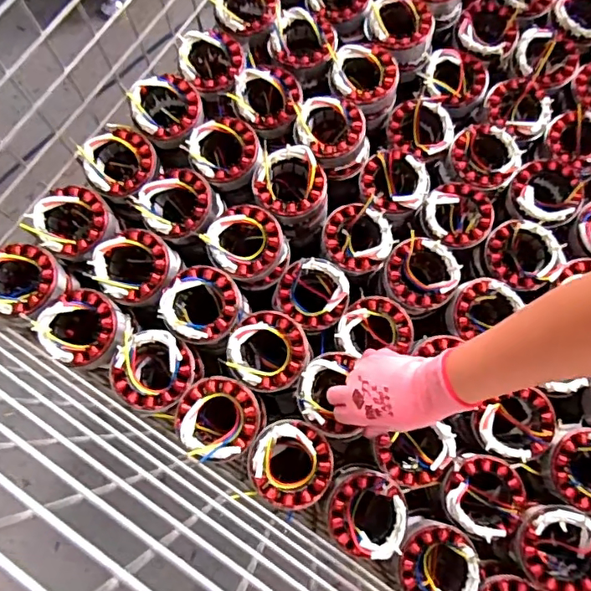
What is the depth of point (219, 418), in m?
0.540
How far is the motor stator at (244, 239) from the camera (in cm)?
61.4
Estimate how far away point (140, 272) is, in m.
0.578
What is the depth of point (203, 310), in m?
0.565
